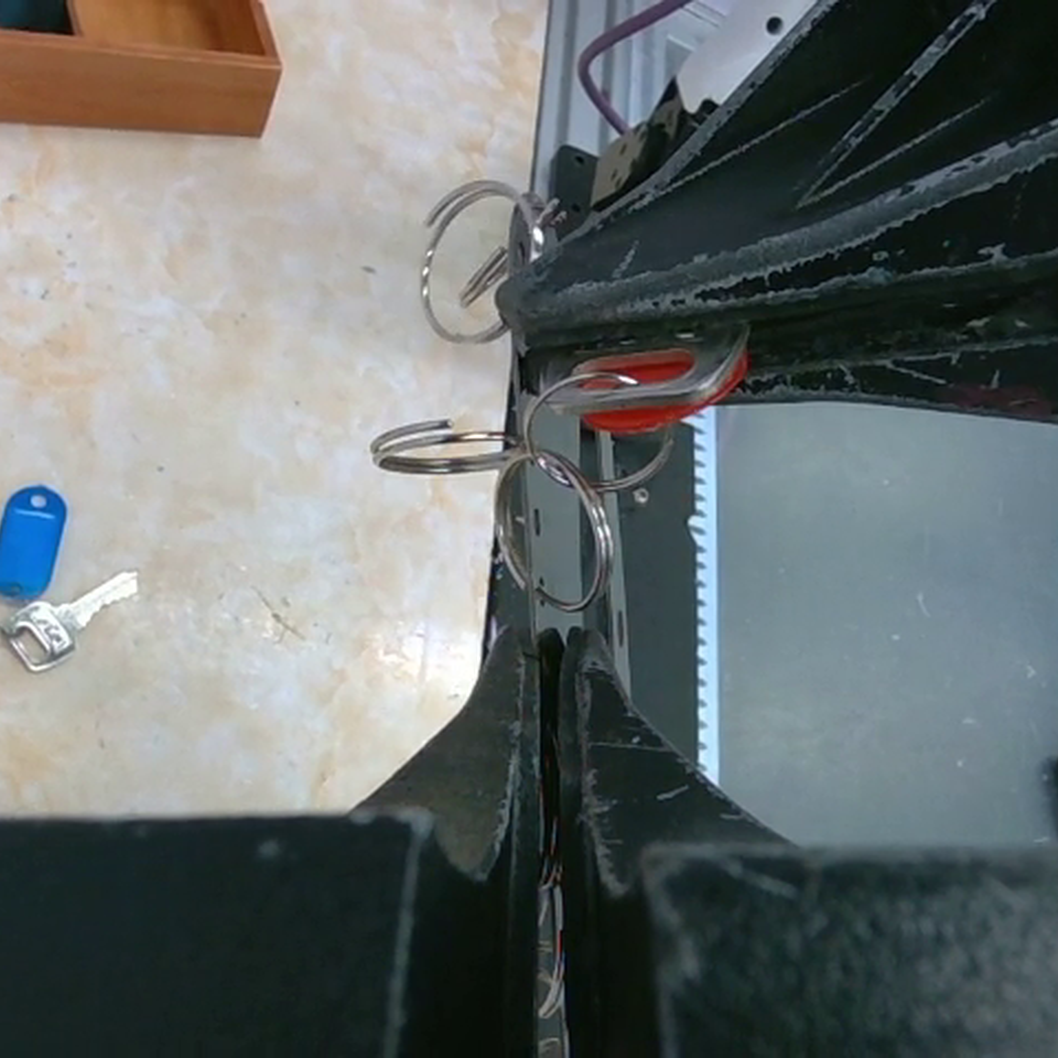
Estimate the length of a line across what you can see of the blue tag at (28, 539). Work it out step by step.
Real span ~ 4.8 cm
Endpoints: (13, 598), (42, 485)
Apparent span = sqrt((42 - 13)**2 + (598 - 485)**2) = 117 px
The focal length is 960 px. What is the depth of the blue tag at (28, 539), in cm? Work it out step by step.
Depth = focal length * real span / apparent span = 960 * 4.8 / 117 = 39.4 cm
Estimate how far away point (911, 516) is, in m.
0.618
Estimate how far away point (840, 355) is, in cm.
11.0
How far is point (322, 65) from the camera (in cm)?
53.7
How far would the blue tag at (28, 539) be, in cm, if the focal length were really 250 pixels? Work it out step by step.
Depth = focal length * real span / apparent span = 250 * 4.8 / 117 = 10.3 cm
